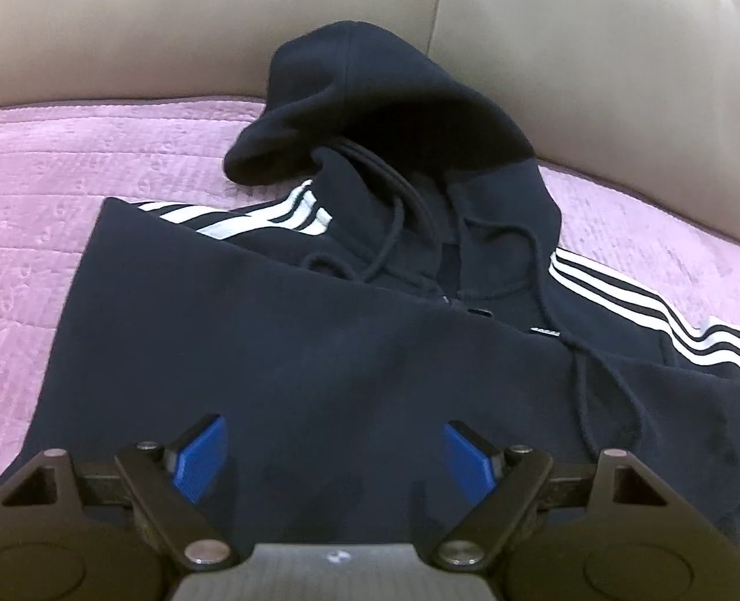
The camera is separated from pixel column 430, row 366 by 25 cm.
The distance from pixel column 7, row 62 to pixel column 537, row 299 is 63 cm.
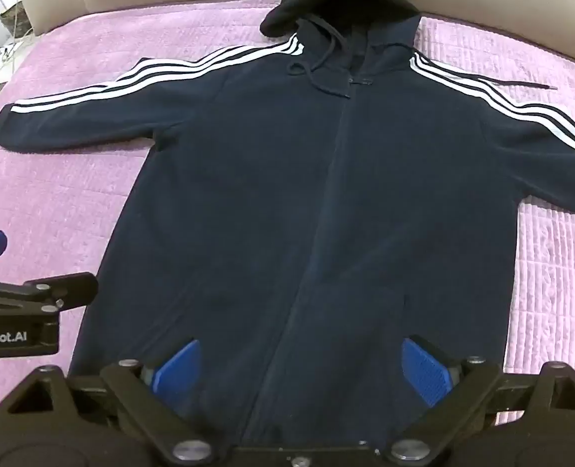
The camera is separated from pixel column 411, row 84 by 49 cm.
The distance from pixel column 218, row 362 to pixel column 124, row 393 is 30 cm.
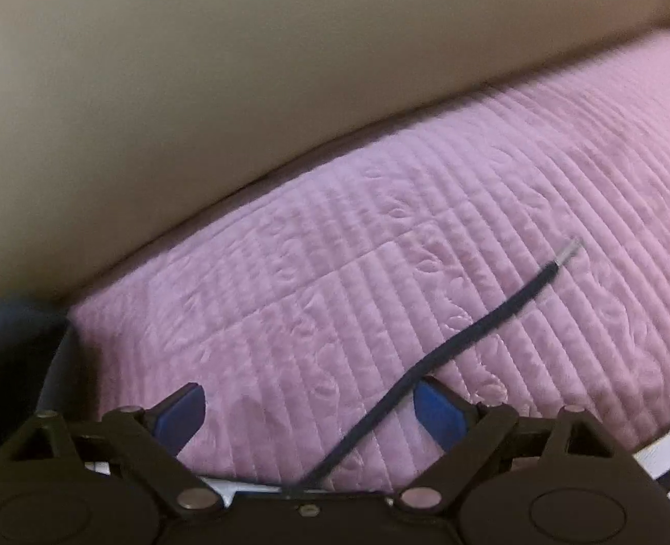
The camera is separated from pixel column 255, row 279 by 21 cm.
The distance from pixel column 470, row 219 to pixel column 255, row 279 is 12 cm.
